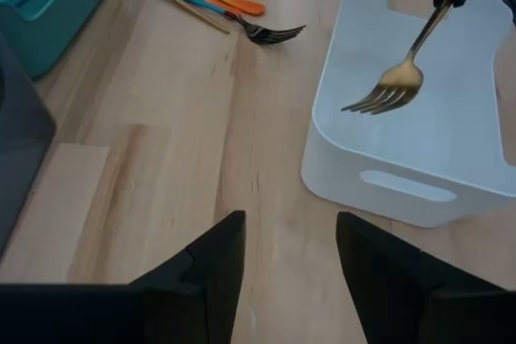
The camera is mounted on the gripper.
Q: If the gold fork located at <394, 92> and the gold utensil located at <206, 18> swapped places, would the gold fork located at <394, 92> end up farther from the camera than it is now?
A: Yes.
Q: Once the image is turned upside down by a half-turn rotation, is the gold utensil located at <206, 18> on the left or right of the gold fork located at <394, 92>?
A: Right.
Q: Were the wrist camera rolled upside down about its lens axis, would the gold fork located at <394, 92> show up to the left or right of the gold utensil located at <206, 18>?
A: Left.
